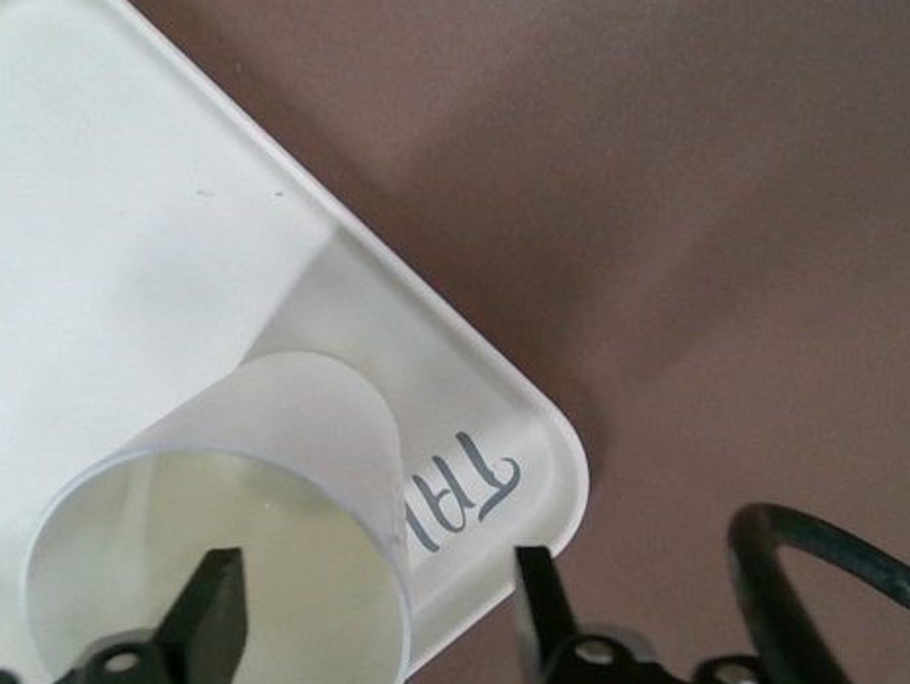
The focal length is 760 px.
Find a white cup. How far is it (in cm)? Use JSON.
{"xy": [116, 540], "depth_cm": 17.1}
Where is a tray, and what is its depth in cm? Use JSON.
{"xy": [51, 233], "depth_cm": 21.1}
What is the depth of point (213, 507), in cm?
21.7
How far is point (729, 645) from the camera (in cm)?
23.5
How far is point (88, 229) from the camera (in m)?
0.211
